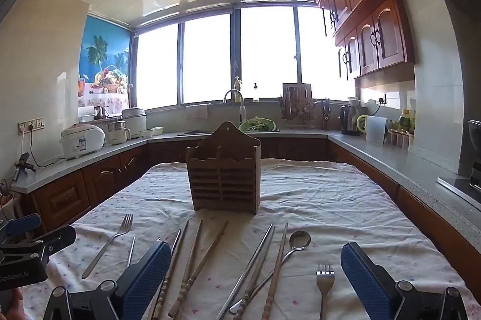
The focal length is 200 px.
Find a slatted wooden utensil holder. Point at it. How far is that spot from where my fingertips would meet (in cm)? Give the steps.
Where the fingertips would meet: at (256, 239), depth ~ 12.9 cm
Slatted wooden utensil holder: at (223, 163), depth ~ 39.4 cm
Ahead = object depth - fingertip depth = 39.4 - 12.9 = 26.5 cm
Right of the fingertips ~ -6.1 cm
Down from the fingertips ~ -7.5 cm
Straight-line distance = sqrt(ahead**2 + right**2 + down**2) = sqrt(26.5**2 + (-6.1)**2 + (-7.5)**2) = 28.2 cm
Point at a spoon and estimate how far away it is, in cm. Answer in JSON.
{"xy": [299, 233], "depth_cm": 33.3}
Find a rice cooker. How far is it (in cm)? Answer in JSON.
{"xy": [83, 135], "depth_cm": 96.5}
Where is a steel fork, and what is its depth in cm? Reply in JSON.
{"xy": [325, 273], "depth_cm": 23.1}
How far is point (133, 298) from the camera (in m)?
0.062
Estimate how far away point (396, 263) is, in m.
0.232
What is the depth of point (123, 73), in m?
1.791
